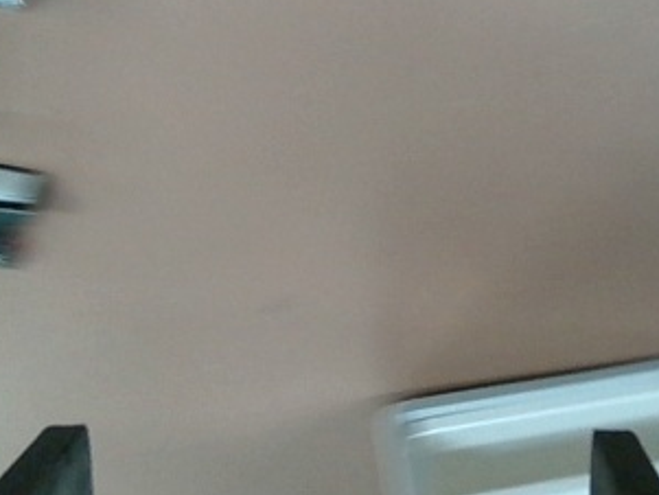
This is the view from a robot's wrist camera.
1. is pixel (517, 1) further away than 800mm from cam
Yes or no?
No.
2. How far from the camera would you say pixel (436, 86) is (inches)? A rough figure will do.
18in.
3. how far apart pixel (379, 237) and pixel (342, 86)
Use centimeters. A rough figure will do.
10cm.
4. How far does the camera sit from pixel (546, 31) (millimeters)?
452mm.
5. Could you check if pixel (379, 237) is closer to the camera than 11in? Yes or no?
No.
